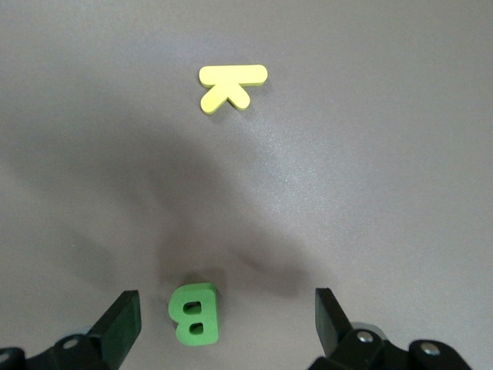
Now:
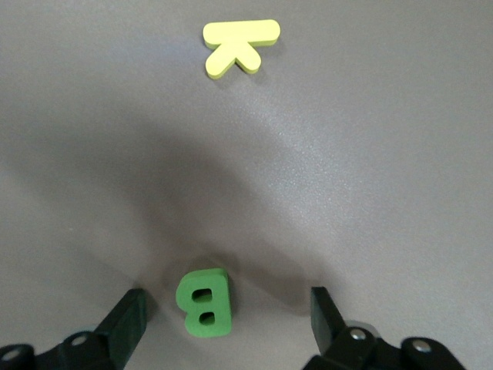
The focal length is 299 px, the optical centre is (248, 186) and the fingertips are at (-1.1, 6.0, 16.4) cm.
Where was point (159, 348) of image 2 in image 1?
[151, 355]
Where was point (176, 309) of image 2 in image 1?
[168, 319]
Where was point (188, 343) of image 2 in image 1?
[178, 351]
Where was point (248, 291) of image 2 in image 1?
[235, 302]
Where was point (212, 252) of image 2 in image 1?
[202, 267]
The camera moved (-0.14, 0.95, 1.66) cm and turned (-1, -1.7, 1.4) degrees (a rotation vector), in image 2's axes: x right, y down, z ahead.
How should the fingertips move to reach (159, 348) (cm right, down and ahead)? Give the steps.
Same point in image 1: (151, 355)
Lens distortion: small
With the camera's turn undone = (151, 355) rotated by (1, 1.7, -1.4) degrees = (166, 349)
Parallax in x = 166 - 159 = 7 px, too small to triangulate
Estimated depth: about 14.7 cm
Right of the camera = (x - centre x) * depth / focal length = (159 - 248) * 14.7 / 299 = -4.4 cm
Down from the camera = (y - centre y) * depth / focal length = (348 - 186) * 14.7 / 299 = 8.0 cm
Offset = (right, down, depth) - fingertips = (-4.4, 8.0, 14.7) - (-1.1, 6.0, 16.4) = (-3.3, 2.0, -1.7) cm
Is that point where the fingertips would close? no
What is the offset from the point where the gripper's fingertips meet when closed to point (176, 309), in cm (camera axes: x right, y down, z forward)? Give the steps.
Same point in image 1: (168, 319)
Lens distortion: small
With the camera's turn undone = (168, 319) rotated by (1, 1.7, -1.4) degrees = (181, 314)
Parallax in x = 181 - 176 = 5 px, too small to triangulate
Estimated depth: about 14.6 cm
Right of the camera = (x - centre x) * depth / focal length = (176 - 248) * 14.6 / 299 = -3.5 cm
Down from the camera = (y - centre y) * depth / focal length = (309 - 186) * 14.6 / 299 = 6.0 cm
Offset = (right, down, depth) - fingertips = (-3.5, 6.0, 14.6) - (-1.1, 6.0, 16.4) = (-2.4, 0.0, -1.8) cm
Is that point where the fingertips would close? maybe
